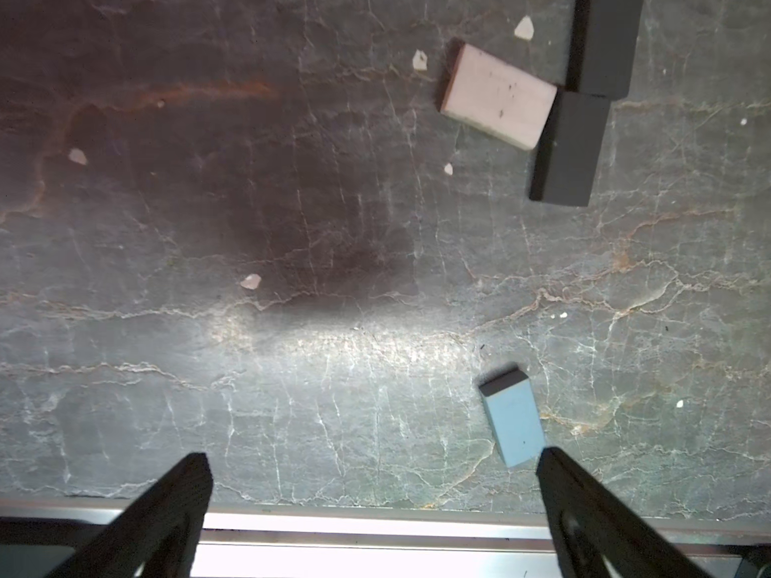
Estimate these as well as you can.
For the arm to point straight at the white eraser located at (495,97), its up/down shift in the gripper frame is 0.09 m up.
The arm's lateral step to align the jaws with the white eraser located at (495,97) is 0.05 m to the right.
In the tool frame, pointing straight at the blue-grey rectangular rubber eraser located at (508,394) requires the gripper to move down.
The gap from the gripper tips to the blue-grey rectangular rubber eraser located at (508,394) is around 0.10 m.
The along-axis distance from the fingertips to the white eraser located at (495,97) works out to 0.09 m.
